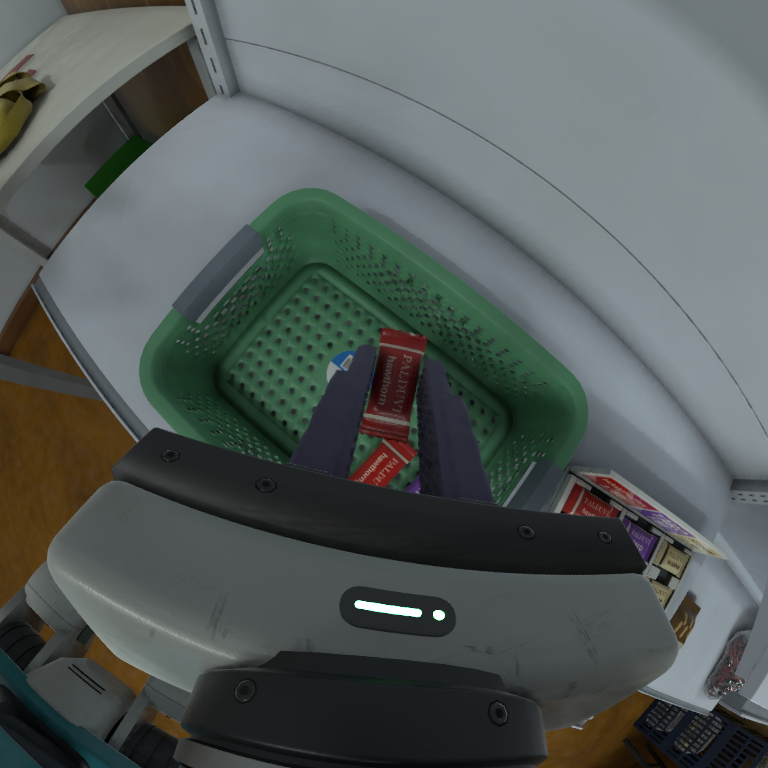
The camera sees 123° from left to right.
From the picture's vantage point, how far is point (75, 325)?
0.288 metres

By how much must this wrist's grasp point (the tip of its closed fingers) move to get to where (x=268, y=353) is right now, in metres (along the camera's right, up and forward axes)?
(-0.108, 0.019, 0.089)

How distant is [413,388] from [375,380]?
2.2cm

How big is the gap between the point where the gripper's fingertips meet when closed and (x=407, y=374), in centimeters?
0.7

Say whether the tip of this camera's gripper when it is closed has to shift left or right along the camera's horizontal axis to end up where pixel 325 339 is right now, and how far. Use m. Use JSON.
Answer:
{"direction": "left", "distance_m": 0.057}

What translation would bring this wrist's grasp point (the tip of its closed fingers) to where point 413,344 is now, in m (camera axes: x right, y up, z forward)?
(0.010, 0.016, 0.004)

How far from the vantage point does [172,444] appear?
73 mm

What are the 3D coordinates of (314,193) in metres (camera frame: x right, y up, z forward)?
(-0.055, 0.151, 0.252)

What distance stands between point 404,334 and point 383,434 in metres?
0.061

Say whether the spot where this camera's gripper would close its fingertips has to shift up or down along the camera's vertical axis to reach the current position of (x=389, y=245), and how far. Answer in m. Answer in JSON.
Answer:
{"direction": "up", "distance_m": 0.094}

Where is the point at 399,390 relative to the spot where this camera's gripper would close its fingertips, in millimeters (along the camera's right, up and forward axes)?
(1, -11, -5)

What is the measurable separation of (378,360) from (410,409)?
0.034m

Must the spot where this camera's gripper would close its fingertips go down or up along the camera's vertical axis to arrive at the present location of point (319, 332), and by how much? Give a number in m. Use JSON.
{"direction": "up", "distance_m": 0.036}

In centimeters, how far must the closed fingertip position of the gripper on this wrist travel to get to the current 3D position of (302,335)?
12.3

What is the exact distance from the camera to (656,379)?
317 millimetres

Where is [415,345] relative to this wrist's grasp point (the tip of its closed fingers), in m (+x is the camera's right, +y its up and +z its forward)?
(0.011, 0.016, 0.004)

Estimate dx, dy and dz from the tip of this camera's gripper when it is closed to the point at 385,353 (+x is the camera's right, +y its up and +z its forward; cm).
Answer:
(-0.7, 1.0, -0.2)

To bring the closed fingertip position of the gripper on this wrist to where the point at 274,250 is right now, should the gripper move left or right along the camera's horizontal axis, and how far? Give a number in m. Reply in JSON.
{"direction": "left", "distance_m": 0.098}

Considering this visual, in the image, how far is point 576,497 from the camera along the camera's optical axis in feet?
0.911

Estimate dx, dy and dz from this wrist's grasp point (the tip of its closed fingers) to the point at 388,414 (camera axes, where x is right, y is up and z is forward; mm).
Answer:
(-5, -25, -7)
